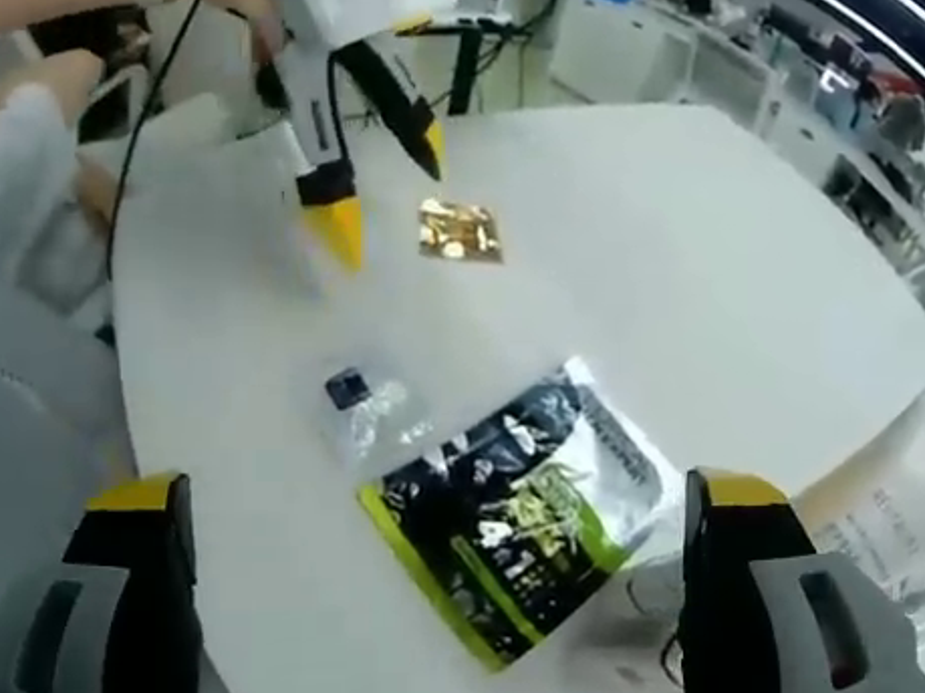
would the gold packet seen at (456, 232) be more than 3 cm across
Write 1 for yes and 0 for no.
1
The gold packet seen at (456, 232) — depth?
Somewhere near 33.6 cm.
